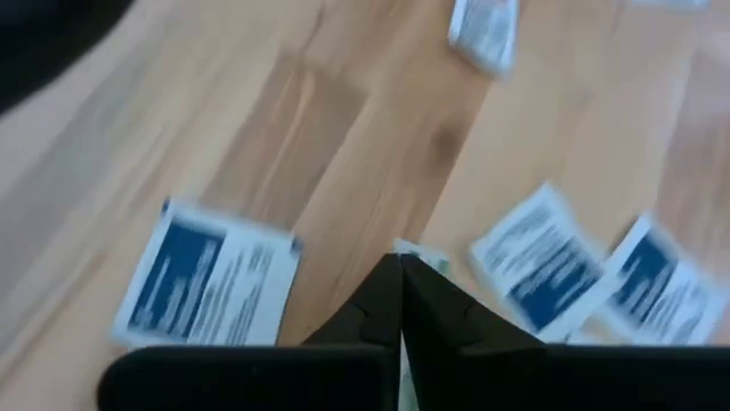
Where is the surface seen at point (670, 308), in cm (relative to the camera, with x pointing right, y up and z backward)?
(12.1, -4.0, -14.7)

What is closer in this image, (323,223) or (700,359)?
(700,359)

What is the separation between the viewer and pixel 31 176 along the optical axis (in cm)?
12.2

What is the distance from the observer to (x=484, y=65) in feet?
0.529

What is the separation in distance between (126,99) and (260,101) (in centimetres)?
4.8

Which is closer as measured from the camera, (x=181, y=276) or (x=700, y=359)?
(x=700, y=359)

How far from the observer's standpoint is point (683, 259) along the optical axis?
153mm

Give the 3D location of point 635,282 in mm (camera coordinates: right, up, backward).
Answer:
(108, -29, -147)

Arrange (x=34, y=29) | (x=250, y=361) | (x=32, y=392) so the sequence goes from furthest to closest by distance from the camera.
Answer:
(x=34, y=29) > (x=32, y=392) > (x=250, y=361)

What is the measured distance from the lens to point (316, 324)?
125 mm

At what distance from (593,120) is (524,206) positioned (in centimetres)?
5.7

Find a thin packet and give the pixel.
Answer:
(406, 248)

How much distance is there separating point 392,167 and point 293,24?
0.073 m

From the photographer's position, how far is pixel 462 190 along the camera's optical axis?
0.145 m

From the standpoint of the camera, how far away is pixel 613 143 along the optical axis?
162 millimetres

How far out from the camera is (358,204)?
0.450ft

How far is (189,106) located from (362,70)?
0.068 meters

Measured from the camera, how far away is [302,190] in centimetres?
13.5
